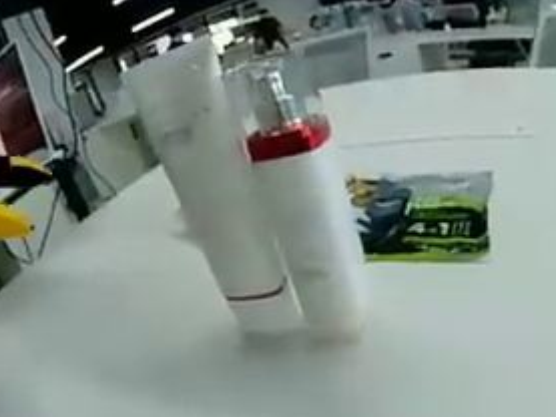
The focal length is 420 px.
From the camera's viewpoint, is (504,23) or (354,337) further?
(504,23)

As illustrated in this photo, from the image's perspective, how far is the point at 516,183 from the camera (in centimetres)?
37.1

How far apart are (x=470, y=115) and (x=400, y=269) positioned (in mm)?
431

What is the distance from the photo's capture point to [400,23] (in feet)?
11.11

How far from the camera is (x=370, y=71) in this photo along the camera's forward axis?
2.04m

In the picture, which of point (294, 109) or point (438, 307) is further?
point (438, 307)

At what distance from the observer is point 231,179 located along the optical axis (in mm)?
228

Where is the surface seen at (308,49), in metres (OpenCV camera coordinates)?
(0.135, -0.731, 1.824)

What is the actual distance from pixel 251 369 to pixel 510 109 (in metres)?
0.59

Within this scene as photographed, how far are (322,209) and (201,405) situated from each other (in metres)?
0.14

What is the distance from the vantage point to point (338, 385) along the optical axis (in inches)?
8.50

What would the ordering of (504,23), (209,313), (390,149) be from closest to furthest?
(209,313), (390,149), (504,23)

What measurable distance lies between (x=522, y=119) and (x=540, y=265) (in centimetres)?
38.4

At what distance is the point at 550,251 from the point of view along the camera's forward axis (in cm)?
26.4

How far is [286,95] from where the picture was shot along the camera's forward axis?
0.20 meters

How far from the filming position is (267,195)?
0.22m

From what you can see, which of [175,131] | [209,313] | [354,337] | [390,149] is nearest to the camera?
[175,131]

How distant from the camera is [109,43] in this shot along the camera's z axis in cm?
536.8

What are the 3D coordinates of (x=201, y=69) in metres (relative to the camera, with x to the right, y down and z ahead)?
(-0.038, -0.074, 0.210)

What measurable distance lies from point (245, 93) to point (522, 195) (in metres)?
0.28

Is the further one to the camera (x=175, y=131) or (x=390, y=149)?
(x=390, y=149)

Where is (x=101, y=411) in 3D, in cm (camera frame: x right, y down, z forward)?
(-12.3, 13.5, 24.8)

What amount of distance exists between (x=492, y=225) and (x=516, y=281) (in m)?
0.08
